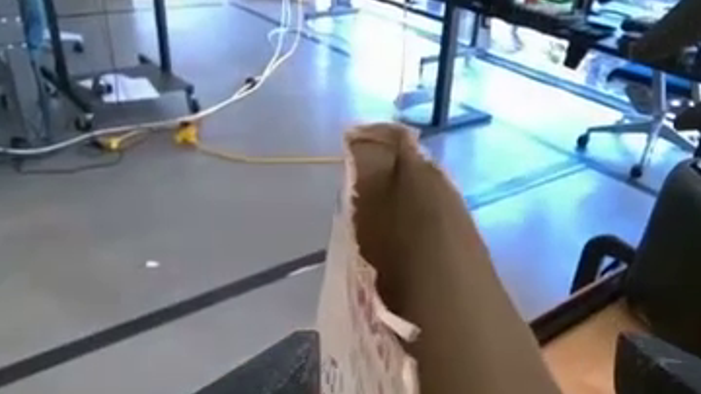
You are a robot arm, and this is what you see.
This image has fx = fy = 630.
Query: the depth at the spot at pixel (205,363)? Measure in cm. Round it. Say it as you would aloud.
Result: One hundred seventy-eight centimetres
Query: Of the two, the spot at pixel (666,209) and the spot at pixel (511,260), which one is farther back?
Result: The spot at pixel (511,260)
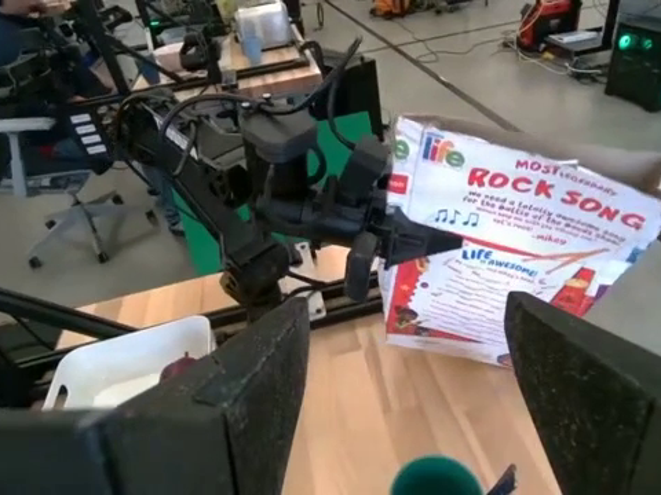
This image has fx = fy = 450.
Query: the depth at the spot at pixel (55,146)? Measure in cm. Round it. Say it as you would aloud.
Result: One hundred ninety-three centimetres
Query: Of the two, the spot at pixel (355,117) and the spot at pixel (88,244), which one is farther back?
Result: The spot at pixel (88,244)
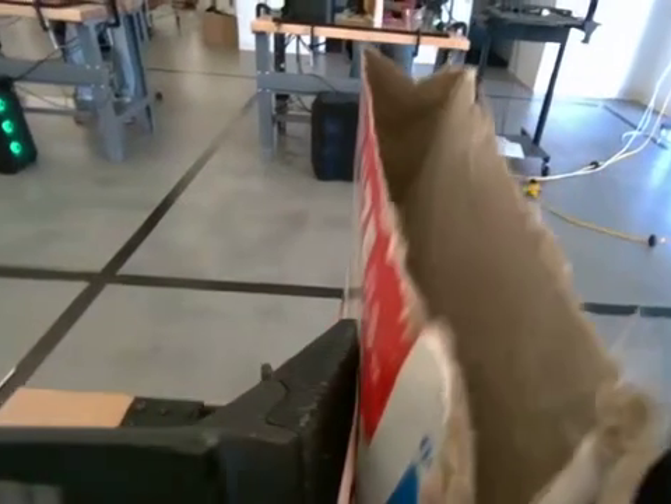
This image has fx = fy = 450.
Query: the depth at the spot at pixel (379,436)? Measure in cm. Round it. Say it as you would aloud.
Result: Seven centimetres
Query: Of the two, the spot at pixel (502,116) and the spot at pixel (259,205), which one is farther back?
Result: The spot at pixel (502,116)
